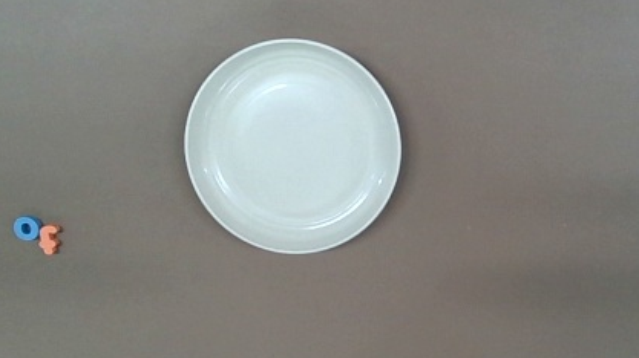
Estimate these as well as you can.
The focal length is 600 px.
Q: Hey, how wide's the beige plate? A rough figure will do.
A: 8in
Q: Find the distance between the beige plate and the camera. A rough figure will do.
A: 22in
